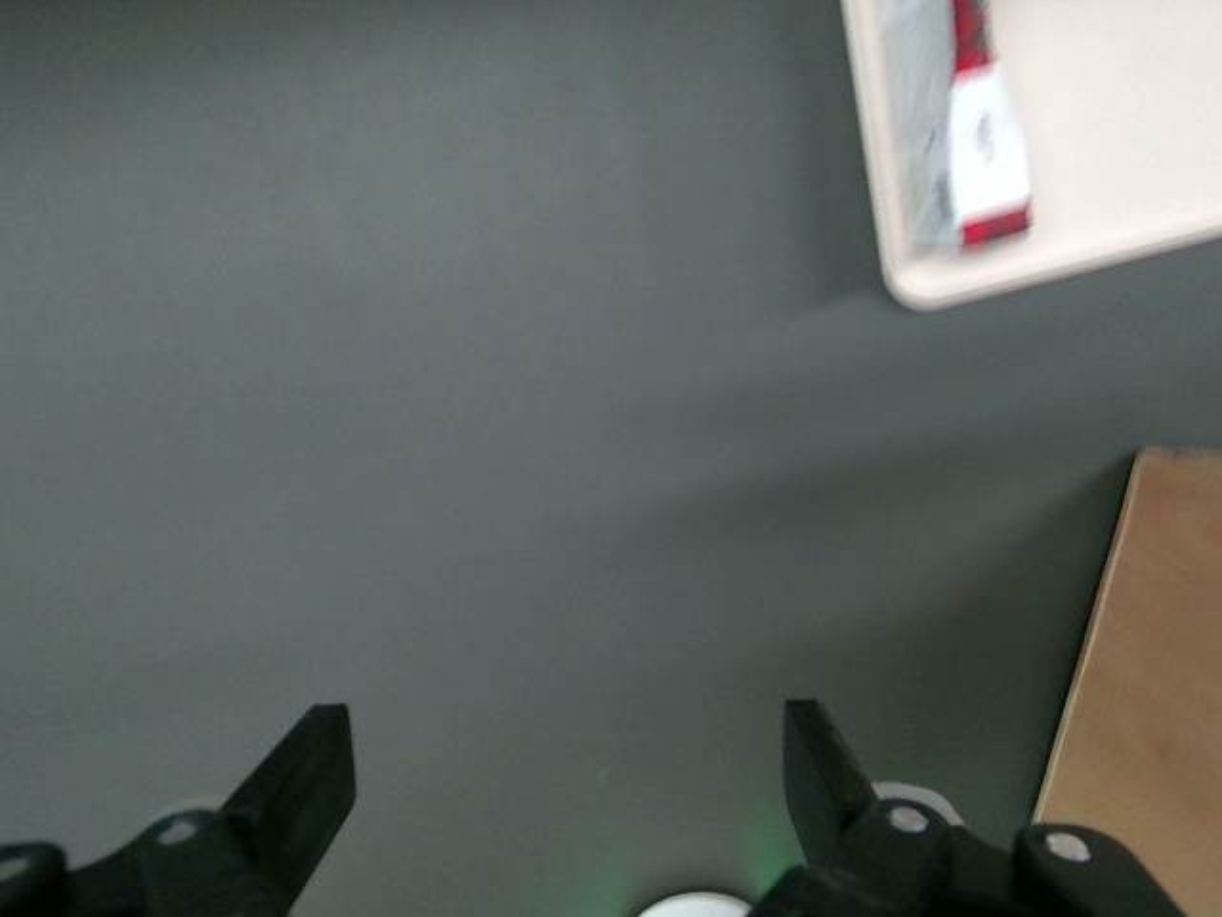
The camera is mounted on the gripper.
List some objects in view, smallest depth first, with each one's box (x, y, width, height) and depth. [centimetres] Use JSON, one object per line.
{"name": "red and white package", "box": [882, 0, 149, 248], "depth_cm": 45.6}
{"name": "white plastic tray", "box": [842, 0, 380, 309], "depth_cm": 47.9}
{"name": "brown wooden box", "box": [1037, 451, 185, 466], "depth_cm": 52.1}

